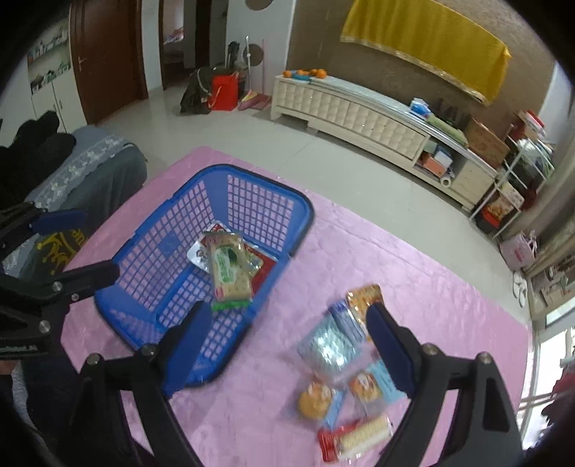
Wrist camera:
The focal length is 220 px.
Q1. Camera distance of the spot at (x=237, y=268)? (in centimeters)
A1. Around 33.4 centimeters.

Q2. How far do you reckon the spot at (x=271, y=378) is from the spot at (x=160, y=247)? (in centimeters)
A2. Around 24.3 centimeters.

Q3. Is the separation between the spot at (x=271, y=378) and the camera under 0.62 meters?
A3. Yes.

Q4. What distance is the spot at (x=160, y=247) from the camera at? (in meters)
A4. Around 0.273 meters.

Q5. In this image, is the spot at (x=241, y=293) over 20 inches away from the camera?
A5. No.

